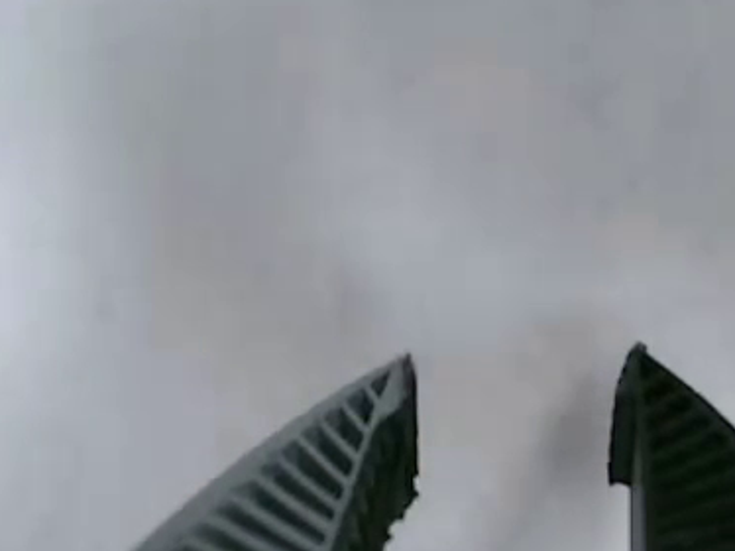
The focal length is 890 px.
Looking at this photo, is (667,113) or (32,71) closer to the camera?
(667,113)

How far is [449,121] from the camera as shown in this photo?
0.578 feet

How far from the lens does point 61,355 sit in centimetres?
21.4

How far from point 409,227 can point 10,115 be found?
0.349 feet

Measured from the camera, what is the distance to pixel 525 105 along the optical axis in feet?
0.556

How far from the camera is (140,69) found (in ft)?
0.681

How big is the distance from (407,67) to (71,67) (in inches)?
3.33

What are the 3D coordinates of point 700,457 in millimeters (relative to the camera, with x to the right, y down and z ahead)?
(40, 22, 105)

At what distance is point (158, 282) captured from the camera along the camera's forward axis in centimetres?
20.5

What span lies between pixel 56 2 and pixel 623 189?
142mm

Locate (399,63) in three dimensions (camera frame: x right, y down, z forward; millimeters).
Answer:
(7, -44, 181)

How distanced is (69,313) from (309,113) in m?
0.074

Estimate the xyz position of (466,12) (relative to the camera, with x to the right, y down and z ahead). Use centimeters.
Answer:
(2.0, -5.3, 17.6)

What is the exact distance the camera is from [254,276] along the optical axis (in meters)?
0.196

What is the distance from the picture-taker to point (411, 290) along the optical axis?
181 millimetres

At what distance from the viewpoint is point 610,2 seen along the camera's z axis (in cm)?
16.4

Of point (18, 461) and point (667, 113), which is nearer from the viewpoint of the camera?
point (667, 113)

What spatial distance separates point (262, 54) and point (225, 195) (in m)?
0.032

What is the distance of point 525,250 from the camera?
16.9 centimetres

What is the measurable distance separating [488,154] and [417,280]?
0.029 metres
